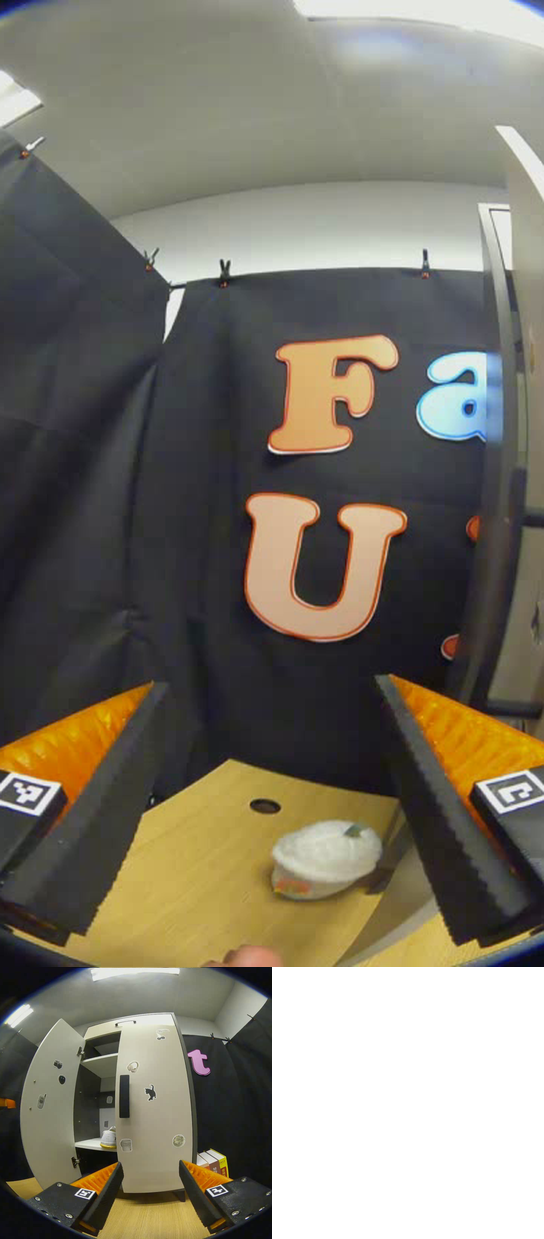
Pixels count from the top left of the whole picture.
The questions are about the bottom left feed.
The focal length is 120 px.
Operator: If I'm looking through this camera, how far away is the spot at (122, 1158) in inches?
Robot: 14.2
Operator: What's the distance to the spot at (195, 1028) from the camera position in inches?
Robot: 59.8
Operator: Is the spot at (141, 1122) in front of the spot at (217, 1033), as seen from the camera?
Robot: Yes.
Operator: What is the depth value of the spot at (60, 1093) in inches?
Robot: 16.5
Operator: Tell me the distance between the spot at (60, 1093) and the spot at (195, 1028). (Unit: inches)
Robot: 86.8
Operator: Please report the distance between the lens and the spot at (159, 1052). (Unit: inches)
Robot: 16.9
